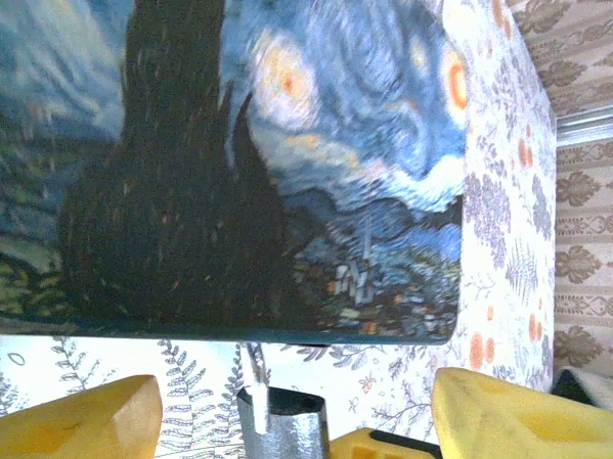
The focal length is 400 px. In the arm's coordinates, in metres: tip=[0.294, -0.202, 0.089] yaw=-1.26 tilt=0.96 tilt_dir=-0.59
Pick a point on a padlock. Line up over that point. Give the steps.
Padlock: at (283, 434)
Going straight down, the gripper lands at: (141, 354)
Offset right in the picture ~ 0.026 m
Offset up in the picture ~ -0.024 m
Picture right, in the arm's axes = (cos(yaw), sin(yaw)) = (cos(-1.26), sin(-1.26)) = (0.306, -0.952)
Picture up, in the arm's axes = (-sin(yaw), cos(yaw)) = (0.952, 0.306)
Move = offset right * picture right + offset up * picture up = 0.026 * (0.306, -0.952) + (-0.024) * (0.952, 0.306) = (-0.015, -0.032) m
New position = tip + move = (0.294, -0.202) + (-0.015, -0.032) = (0.279, -0.234) m
Distance to move = sqrt((-0.015)**2 + (-0.032)**2) = 0.035 m
Lined up before moving (within 0.02 m)? 0.035 >= 0.02, so no
